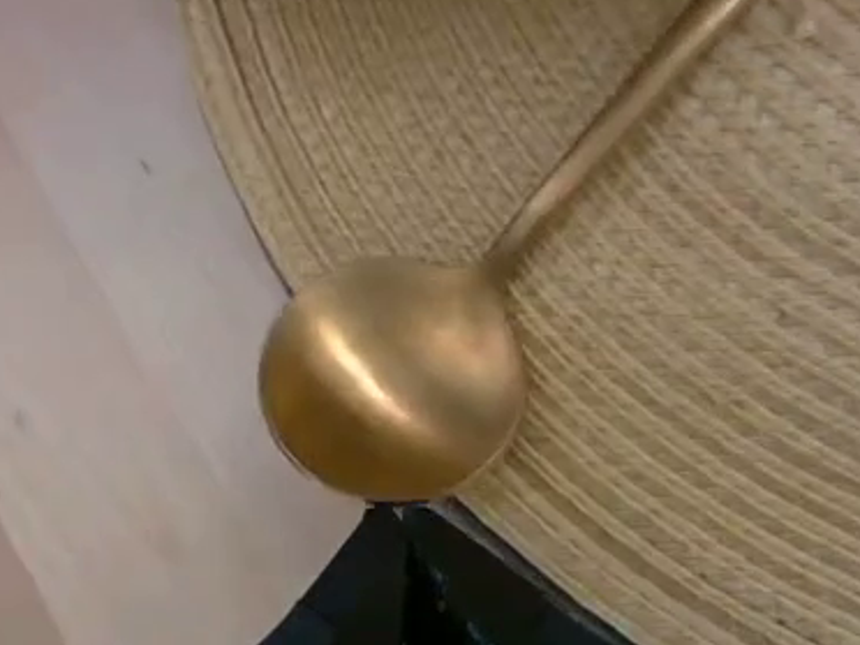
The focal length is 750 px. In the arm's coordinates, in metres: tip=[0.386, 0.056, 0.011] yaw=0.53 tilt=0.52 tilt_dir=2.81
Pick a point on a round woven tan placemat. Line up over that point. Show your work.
Round woven tan placemat: at (782, 380)
Going straight down, the gripper lands at: (422, 524)
Error right in the image ≈ 0.054 m
Error up in the image ≈ 0.023 m
Image right, in the arm's axes = (cos(yaw), sin(yaw)) = (cos(0.53), sin(0.53)) = (0.863, 0.506)
Image up, in the arm's axes = (-sin(yaw), cos(yaw)) = (-0.506, 0.863)
Move = error right × image right + error up × image up = 0.054 × (0.863, 0.506) + 0.023 × (-0.506, 0.863) = (0.035, 0.047) m
New position = tip + move = (0.386, 0.056) + (0.035, 0.047) = (0.421, 0.103) m
Length of the move = √(0.035² + 0.047²) = 0.059 m
Lined up before the move (within 0.02 m)? 0.059 ≥ 0.02, so no
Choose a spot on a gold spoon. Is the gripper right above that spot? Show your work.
Gold spoon: at (394, 382)
Going straight down, the gripper lands at: (422, 524)
Error right in the image ≈ 0.001 m
Error up in the image ≈ 0.022 m
Image right, in the arm's axes = (cos(yaw), sin(yaw)) = (cos(0.53), sin(0.53)) = (0.863, 0.506)
Image up, in the arm's axes = (-sin(yaw), cos(yaw)) = (-0.506, 0.863)
Move = error right × image right + error up × image up = 0.001 × (0.863, 0.506) + 0.022 × (-0.506, 0.863) = (-0.010, 0.019) m
New position = tip + move = (0.386, 0.056) + (-0.010, 0.019) = (0.376, 0.075) m
Length of the move = √((-0.010)² + 0.019²) = 0.021 m
Lined up (within 0.02 m)? 0.021 ≥ 0.02, so no
